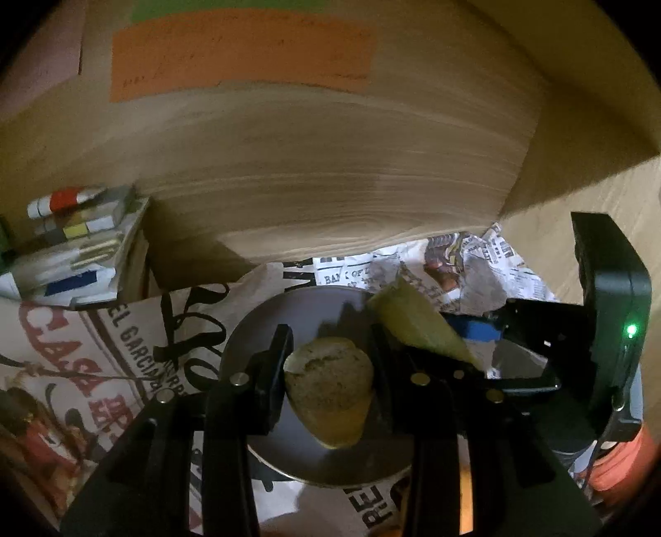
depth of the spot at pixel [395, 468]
5.1 in.
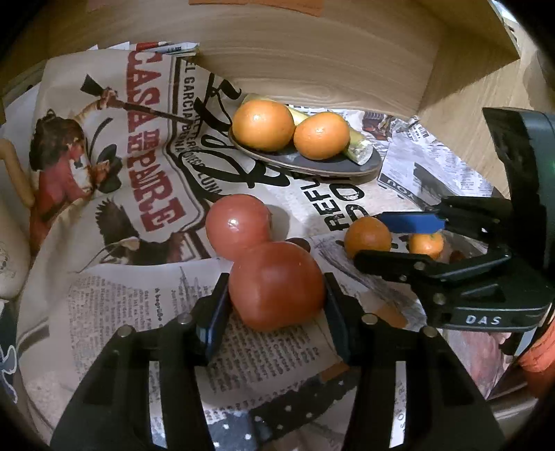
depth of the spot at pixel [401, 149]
13.8 in.
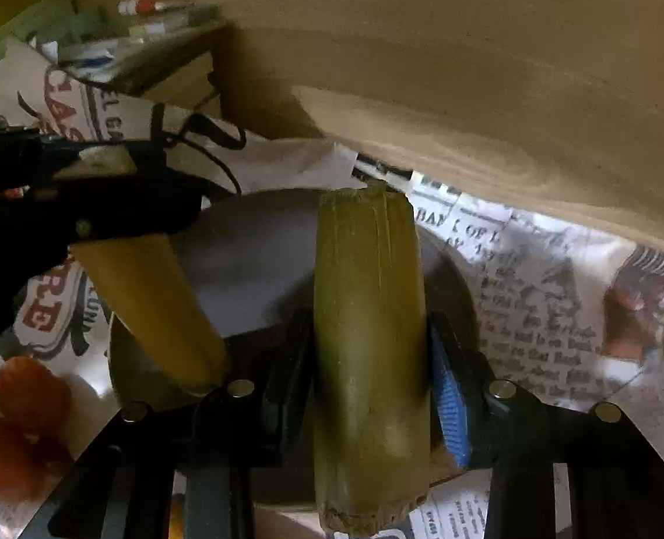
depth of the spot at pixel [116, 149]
4.2 in.
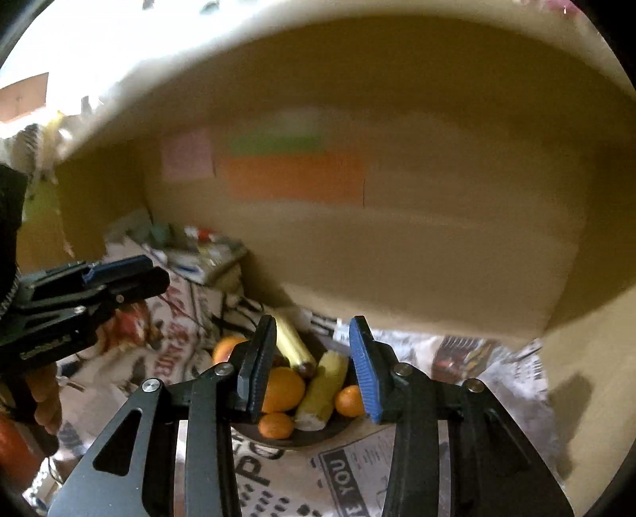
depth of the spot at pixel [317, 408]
8.7 in.
